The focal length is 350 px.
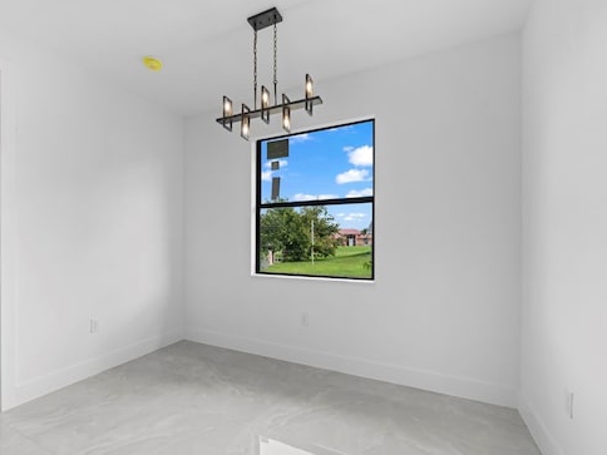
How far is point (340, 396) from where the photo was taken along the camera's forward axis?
8.70 feet

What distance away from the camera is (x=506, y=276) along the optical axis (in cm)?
264

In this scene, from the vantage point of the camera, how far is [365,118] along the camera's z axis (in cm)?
316

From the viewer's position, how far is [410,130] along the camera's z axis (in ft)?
9.71

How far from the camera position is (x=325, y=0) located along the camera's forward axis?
2.26 metres

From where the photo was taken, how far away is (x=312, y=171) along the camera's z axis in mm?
3615

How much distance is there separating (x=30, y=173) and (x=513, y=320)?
3659mm

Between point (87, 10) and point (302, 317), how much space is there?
290cm

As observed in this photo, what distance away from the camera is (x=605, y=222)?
4.76 feet

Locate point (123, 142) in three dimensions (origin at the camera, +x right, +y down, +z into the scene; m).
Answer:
(-1.76, -0.83, 3.28)

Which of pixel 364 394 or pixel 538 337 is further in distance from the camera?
pixel 364 394

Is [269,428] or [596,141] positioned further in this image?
[269,428]

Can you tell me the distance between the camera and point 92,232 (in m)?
2.93

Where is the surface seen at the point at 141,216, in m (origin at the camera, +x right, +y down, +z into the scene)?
(-1.68, -0.11, 3.46)

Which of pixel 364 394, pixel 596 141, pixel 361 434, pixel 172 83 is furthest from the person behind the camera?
pixel 172 83

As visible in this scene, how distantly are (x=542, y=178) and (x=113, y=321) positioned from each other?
11.4ft

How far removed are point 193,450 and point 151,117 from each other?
3.14 m

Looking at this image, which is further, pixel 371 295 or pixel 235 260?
pixel 235 260

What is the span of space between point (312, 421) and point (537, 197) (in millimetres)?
1959

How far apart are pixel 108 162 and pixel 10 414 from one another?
2113 mm

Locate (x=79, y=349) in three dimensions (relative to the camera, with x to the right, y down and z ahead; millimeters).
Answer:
(-1910, 1037, 2771)

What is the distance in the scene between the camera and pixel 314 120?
3333 millimetres

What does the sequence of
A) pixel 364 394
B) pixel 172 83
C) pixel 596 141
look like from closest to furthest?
pixel 596 141
pixel 364 394
pixel 172 83
